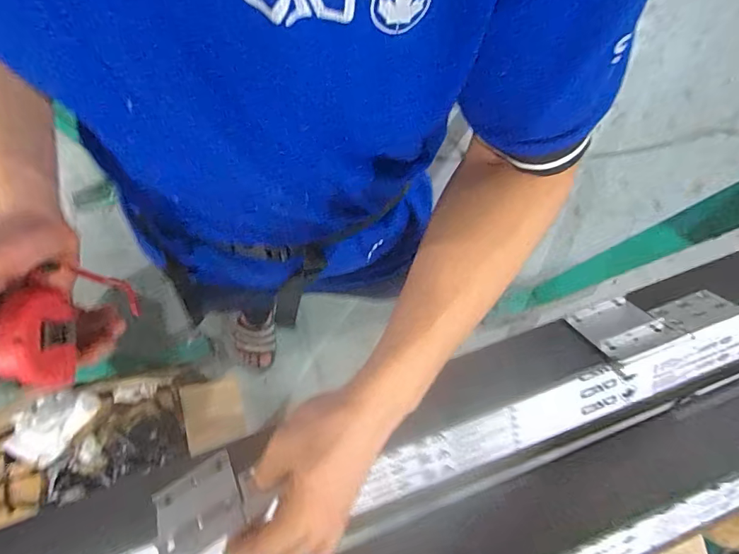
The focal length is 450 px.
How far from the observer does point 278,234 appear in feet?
1.343

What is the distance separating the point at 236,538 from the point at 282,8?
33.9 centimetres

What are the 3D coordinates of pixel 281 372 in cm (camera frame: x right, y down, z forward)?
(-25.6, 27.9, 132.6)

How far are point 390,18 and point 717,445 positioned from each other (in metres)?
0.597

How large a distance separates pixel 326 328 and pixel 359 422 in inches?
42.25

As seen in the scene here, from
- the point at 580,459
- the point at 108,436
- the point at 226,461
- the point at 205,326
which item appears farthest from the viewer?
the point at 205,326

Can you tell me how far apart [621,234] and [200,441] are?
4.735ft

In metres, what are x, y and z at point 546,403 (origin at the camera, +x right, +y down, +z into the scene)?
(0.162, 0.116, 0.411)

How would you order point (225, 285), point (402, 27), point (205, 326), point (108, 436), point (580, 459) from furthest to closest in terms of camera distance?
point (205, 326)
point (108, 436)
point (580, 459)
point (225, 285)
point (402, 27)

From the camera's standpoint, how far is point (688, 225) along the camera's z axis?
0.731 m

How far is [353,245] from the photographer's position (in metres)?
0.483

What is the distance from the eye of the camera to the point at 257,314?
4.306 feet

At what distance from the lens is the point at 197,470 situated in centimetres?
40.3

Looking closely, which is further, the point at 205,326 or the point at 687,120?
the point at 687,120

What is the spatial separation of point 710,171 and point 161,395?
1.719 m

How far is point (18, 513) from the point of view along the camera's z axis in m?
0.962

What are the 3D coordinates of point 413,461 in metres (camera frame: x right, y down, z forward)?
(0.039, 0.162, 0.397)

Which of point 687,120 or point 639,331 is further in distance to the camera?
point 687,120

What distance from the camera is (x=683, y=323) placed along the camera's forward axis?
1.359 feet

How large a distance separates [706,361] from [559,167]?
0.930ft

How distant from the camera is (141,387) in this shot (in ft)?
3.428

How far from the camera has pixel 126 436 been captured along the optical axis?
93.8cm
